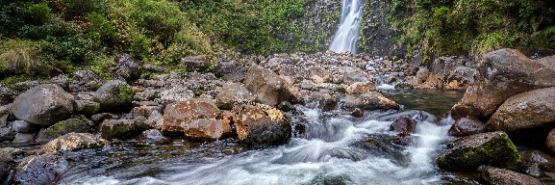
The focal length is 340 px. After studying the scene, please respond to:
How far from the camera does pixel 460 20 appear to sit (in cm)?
1516

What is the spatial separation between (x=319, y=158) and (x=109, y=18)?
45.0 feet

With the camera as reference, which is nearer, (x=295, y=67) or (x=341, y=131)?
(x=341, y=131)

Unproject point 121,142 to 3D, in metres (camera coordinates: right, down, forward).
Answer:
(-3.23, 1.03, 6.96)

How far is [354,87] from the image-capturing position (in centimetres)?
1351

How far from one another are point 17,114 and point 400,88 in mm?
13316

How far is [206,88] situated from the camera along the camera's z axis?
1240 centimetres

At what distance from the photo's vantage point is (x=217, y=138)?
719cm

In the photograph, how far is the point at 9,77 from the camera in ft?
34.2

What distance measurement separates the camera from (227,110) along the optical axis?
28.9 feet

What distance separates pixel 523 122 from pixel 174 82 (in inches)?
430

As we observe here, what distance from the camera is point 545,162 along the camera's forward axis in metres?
5.37

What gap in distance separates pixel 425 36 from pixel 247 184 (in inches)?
623

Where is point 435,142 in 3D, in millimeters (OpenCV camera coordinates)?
(3285, 1032, 7023)

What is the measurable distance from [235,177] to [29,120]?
15.8 ft

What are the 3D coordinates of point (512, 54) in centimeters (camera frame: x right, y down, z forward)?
(491, -80, 706)

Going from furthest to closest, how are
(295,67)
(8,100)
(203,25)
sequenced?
(203,25) → (295,67) → (8,100)

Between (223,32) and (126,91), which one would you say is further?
(223,32)

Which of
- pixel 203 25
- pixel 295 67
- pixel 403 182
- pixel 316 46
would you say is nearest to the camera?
pixel 403 182

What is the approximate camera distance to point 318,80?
54.9 feet

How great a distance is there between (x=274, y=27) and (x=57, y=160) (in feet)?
87.7

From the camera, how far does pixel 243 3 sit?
101 ft

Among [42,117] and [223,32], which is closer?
[42,117]
